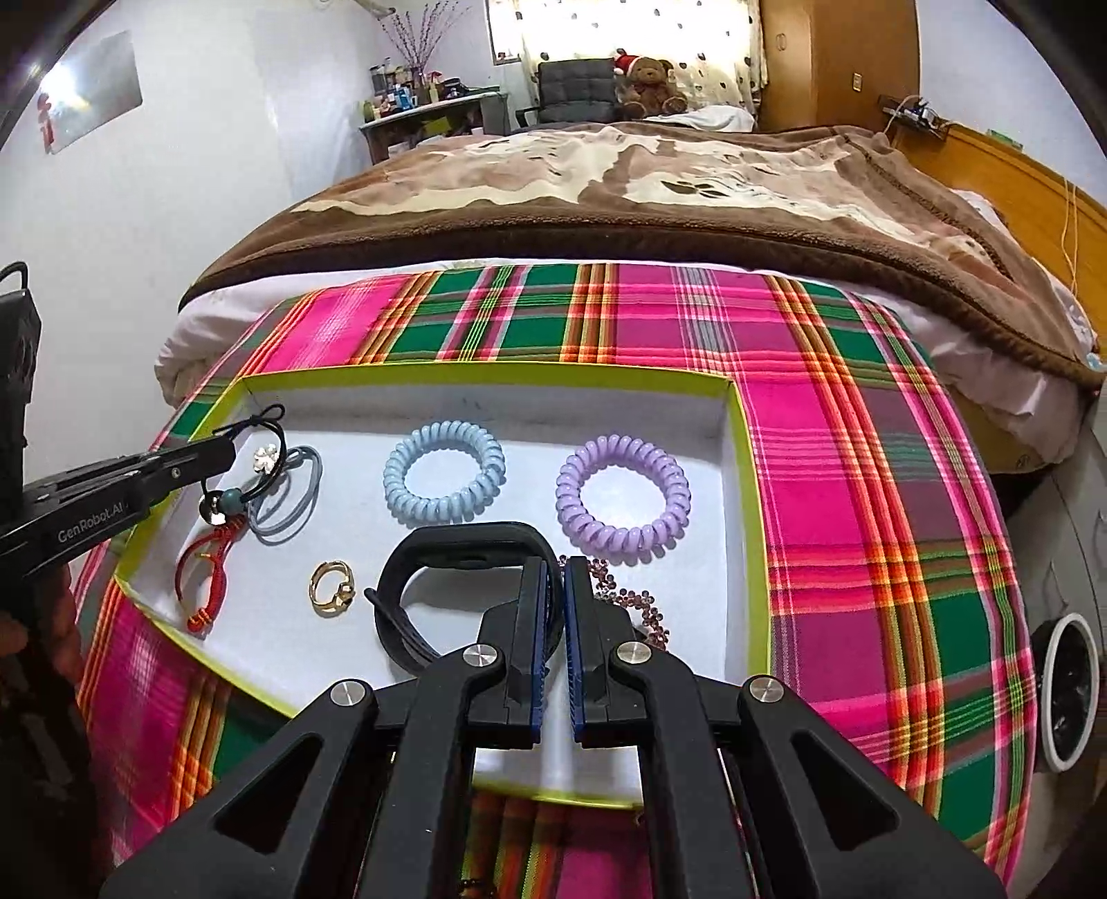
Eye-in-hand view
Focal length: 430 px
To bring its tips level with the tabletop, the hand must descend 1.8 cm.
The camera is 14.1 cm above the tabletop.
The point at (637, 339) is 0.0 cm above the tabletop.
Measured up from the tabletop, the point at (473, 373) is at 2.6 cm.
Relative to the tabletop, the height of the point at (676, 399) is 2.0 cm.
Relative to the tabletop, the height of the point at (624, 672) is 6.5 cm.
